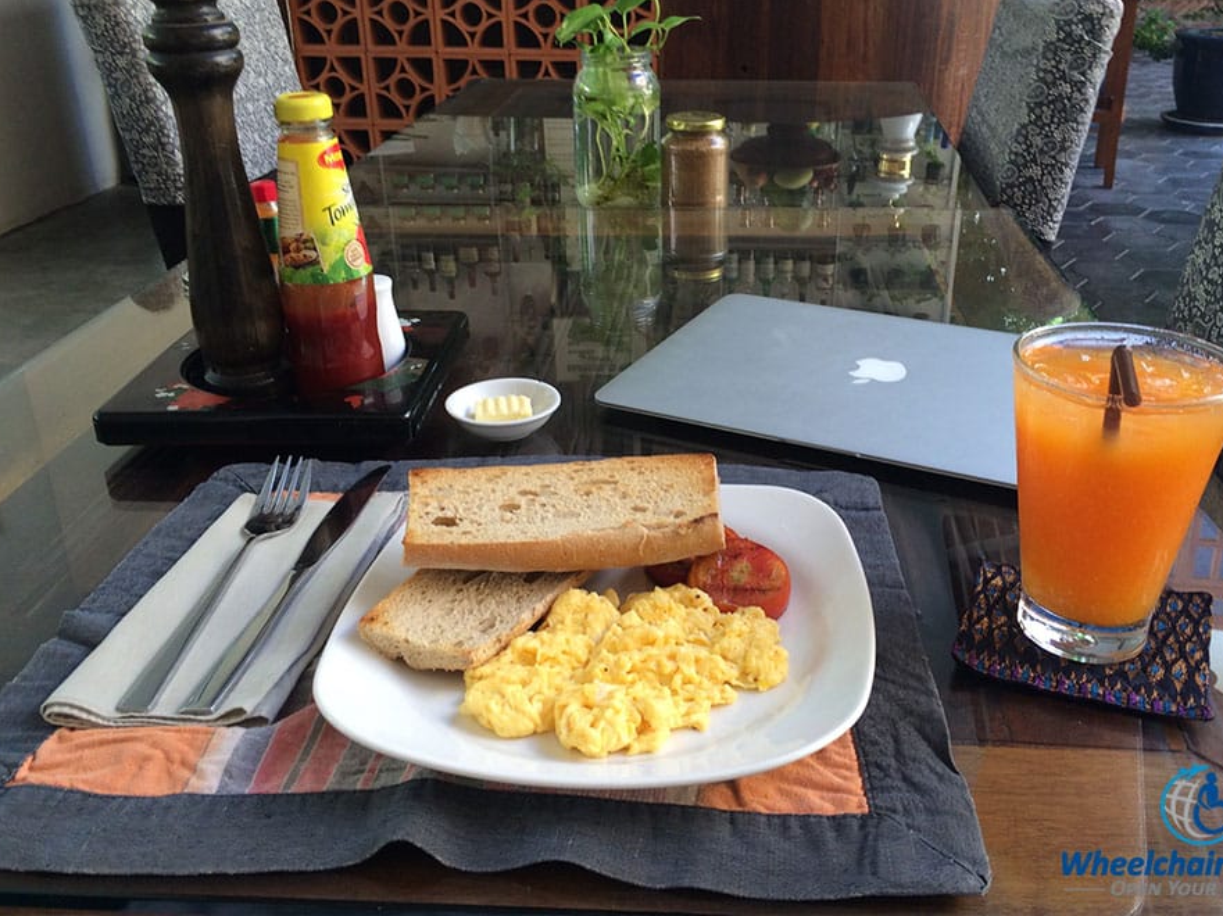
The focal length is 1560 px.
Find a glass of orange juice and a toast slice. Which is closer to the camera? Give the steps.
Glass of orange juice: at (1111, 473), depth ≈ 71.5 cm
Toast slice: at (564, 515), depth ≈ 79.4 cm
Comparison: 71.5 < 79.4
Closer to the camera: glass of orange juice
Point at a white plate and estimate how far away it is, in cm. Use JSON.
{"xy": [686, 755], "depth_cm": 66.0}
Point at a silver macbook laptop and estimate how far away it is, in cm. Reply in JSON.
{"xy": [837, 382], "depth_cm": 98.7}
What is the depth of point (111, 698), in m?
0.705
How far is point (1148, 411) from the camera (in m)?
0.692
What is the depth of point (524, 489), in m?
0.819
